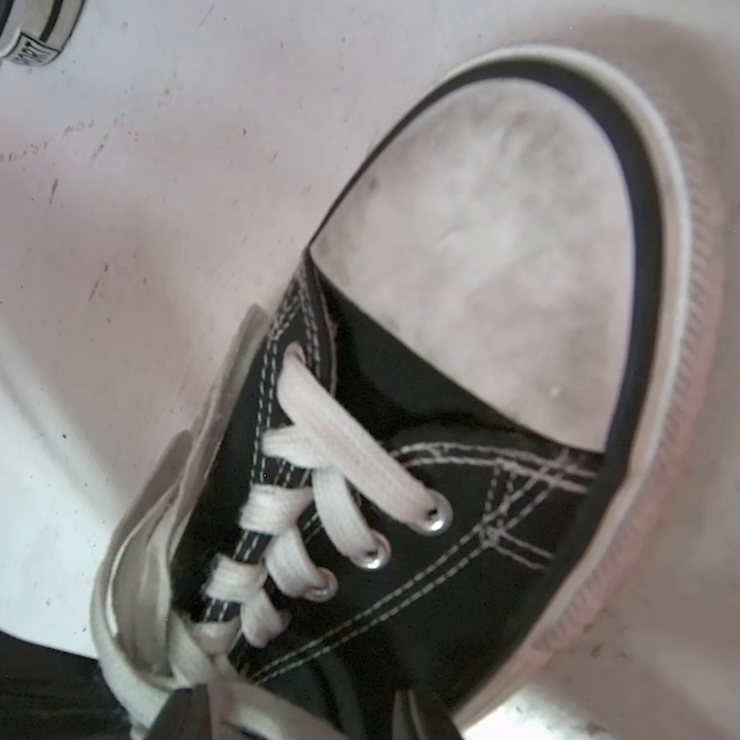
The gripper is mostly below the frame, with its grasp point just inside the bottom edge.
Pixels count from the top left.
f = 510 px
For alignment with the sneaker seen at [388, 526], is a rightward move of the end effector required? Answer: yes
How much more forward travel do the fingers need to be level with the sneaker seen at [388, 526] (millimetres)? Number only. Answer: 21
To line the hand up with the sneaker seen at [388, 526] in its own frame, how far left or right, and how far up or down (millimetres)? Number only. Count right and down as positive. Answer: (15, -26)
